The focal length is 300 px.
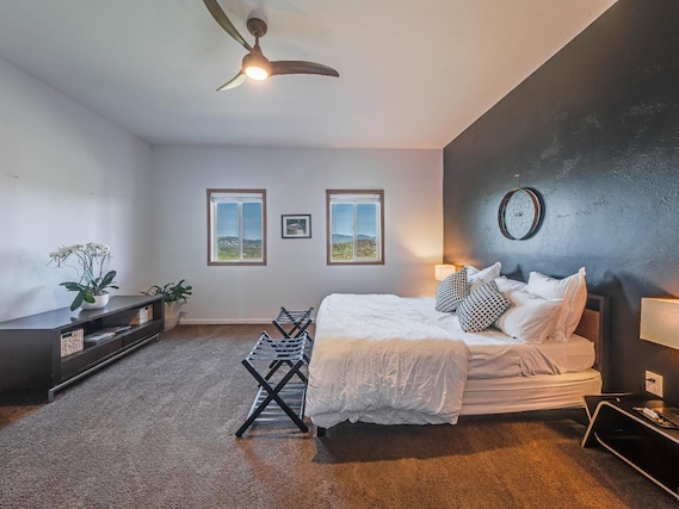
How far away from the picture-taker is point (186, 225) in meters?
4.60

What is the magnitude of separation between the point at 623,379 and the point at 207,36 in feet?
12.2

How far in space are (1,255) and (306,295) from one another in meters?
3.25

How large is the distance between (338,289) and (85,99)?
3.82m

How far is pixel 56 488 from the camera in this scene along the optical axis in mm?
1480

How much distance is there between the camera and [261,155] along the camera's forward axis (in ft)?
15.1

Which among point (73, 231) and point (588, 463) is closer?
point (588, 463)

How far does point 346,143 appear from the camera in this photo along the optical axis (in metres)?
4.47

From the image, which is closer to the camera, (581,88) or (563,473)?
(563,473)

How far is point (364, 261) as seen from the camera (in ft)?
15.7

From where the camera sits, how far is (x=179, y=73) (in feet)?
8.65

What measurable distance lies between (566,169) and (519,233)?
706 mm

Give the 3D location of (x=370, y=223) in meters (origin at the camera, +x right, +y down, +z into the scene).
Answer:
(0.50, -0.51, 4.86)

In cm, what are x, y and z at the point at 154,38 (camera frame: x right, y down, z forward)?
(-138, -160, 220)

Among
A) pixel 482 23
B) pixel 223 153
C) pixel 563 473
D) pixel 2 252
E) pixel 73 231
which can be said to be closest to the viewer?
pixel 563 473

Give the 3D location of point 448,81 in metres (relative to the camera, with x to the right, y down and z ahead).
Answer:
(1.01, -1.62, 2.80)

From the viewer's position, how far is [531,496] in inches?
57.1

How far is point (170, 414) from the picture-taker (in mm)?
2151

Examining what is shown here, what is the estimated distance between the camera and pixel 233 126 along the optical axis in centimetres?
380

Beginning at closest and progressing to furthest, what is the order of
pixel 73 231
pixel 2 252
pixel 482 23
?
1. pixel 482 23
2. pixel 2 252
3. pixel 73 231

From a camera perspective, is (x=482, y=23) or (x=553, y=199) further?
(x=553, y=199)

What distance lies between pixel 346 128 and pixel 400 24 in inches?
72.3

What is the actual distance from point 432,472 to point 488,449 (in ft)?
1.39
